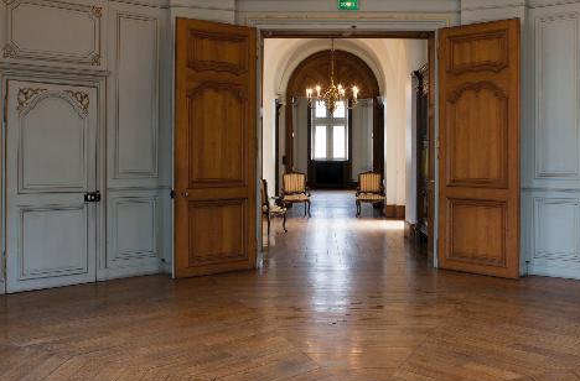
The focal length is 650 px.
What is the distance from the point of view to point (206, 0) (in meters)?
8.13

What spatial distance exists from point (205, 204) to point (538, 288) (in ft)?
12.9

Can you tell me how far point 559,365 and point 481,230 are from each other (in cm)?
341

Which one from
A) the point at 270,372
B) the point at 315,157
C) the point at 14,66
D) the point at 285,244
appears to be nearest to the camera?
the point at 270,372

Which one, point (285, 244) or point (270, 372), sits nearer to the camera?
point (270, 372)

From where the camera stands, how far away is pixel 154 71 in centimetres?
803

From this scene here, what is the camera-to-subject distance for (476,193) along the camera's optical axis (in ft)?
25.6

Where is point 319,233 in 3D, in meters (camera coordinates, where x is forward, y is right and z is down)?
(11.98, 0.54, 0.78)

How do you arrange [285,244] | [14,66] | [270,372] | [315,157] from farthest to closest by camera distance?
[315,157] → [285,244] → [14,66] → [270,372]

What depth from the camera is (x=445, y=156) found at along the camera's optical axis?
8108 millimetres

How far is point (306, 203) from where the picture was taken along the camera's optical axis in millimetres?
15834

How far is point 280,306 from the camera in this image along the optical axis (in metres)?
6.34

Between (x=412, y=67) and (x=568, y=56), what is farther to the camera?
(x=412, y=67)

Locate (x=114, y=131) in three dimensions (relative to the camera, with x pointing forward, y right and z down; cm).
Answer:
(777, -205, -70)

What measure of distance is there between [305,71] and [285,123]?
1.88 meters

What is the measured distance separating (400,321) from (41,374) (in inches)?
114

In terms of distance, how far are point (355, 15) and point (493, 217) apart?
10.0 feet

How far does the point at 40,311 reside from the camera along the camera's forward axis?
631cm

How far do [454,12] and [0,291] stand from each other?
6.19 metres

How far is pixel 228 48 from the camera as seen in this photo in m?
7.91

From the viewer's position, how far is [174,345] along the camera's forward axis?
512cm

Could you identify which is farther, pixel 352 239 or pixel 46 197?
pixel 352 239

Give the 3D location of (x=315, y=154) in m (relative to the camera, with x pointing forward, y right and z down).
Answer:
(25.47, 1.01, -1.44)
